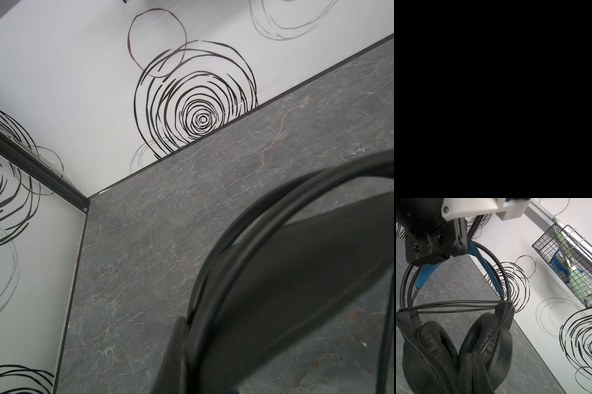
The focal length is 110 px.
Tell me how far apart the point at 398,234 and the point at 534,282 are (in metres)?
0.735

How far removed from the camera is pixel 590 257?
0.500m

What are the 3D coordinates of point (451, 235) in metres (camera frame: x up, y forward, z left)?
(0.055, 0.099, 0.041)

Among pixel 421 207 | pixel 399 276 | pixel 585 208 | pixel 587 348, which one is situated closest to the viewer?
pixel 421 207

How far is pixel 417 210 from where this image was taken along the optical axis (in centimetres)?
8.3

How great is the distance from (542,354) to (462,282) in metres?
0.571

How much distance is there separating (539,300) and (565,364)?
0.320 metres

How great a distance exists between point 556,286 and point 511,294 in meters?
0.226

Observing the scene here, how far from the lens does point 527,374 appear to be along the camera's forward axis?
49.7 centimetres

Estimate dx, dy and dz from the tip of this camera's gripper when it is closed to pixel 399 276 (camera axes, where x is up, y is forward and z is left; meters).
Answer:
(0.114, 0.228, 0.308)

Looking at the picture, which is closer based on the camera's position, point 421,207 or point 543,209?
point 421,207

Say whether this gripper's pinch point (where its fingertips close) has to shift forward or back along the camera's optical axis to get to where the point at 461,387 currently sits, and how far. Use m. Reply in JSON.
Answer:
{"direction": "back", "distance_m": 0.036}

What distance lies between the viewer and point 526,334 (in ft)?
2.305

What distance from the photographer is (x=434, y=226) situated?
10.0 centimetres

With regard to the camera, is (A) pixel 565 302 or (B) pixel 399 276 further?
(A) pixel 565 302

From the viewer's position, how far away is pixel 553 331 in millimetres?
640

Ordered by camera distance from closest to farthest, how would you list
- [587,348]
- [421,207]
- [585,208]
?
[421,207]
[585,208]
[587,348]

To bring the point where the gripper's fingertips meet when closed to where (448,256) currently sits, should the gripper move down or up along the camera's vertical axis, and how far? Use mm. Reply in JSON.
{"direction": "up", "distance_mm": 90}

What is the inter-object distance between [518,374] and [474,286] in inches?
16.32

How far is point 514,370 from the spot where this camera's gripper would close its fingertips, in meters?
0.440

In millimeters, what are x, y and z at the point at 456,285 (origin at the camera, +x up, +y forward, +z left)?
(46, 499, 180)

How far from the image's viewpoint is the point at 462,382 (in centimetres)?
6.0

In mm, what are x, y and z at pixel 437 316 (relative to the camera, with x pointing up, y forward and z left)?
(-67, 344, 195)

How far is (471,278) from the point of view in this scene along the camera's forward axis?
619 millimetres

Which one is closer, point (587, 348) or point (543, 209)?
point (543, 209)

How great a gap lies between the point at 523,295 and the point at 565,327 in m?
0.238

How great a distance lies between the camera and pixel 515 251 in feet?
2.208
